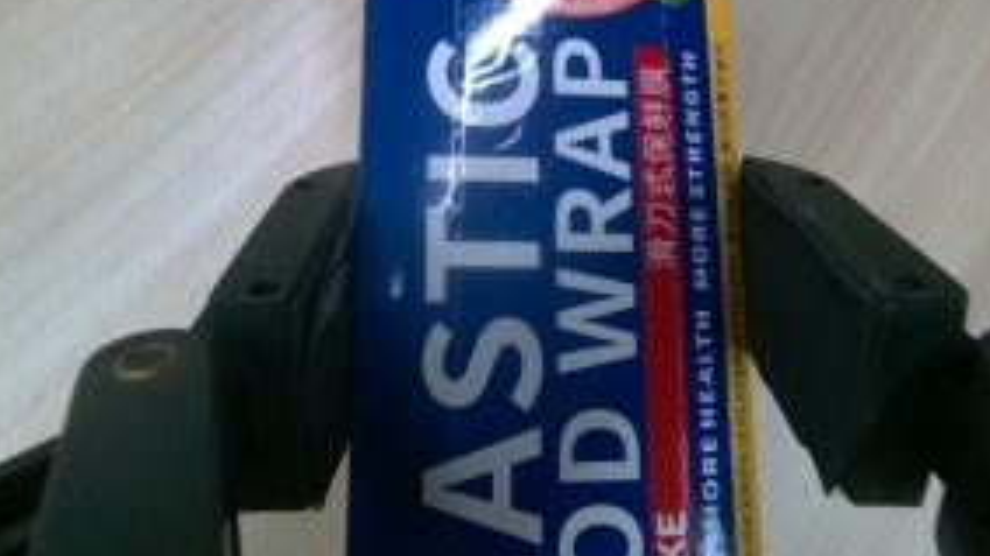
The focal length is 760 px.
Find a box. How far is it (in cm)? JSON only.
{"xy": [554, 442], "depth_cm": 7.9}
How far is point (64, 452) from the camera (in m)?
0.057
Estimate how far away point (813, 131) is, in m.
0.166
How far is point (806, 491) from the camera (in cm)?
15.0
